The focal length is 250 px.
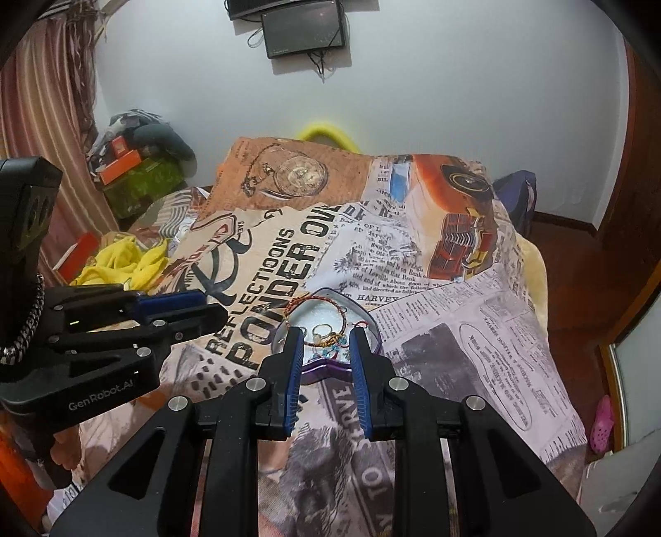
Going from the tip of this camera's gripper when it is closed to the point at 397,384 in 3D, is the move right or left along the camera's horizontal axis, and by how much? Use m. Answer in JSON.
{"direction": "right", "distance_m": 0.024}

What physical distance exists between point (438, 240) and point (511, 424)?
276mm

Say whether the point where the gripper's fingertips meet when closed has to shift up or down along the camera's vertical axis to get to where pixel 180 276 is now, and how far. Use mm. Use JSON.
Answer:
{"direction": "up", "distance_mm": 31}

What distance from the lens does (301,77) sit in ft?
3.425

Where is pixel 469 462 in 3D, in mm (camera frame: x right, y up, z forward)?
(41, -52, 47)

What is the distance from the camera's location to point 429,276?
0.320 m

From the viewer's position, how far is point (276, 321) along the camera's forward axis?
0.285m

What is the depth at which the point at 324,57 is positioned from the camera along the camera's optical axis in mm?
941

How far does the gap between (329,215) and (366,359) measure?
32.5 cm

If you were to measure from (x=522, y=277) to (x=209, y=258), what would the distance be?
50.5cm

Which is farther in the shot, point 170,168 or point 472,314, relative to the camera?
point 170,168

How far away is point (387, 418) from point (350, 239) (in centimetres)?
30.3

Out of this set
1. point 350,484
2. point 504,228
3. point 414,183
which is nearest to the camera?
point 350,484

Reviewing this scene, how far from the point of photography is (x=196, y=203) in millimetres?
928

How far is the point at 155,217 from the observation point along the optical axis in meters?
0.967

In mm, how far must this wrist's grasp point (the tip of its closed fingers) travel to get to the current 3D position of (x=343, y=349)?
103

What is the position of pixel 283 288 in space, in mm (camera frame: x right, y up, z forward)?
(-47, -19, 311)

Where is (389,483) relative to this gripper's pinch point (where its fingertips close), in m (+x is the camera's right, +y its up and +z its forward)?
(0.049, -0.121, 0.009)

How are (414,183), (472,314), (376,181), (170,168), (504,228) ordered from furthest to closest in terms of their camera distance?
(170,168), (376,181), (414,183), (504,228), (472,314)

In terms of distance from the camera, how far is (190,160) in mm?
1493

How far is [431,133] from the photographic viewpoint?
1123mm

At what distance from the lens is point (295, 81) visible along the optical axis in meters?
1.065

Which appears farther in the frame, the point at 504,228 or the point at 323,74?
the point at 323,74

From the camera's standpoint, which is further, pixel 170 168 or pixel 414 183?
pixel 170 168

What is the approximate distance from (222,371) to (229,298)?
0.105 meters

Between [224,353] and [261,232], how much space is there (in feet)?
0.640

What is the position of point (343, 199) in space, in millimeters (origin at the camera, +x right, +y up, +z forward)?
(46, 159, 535)
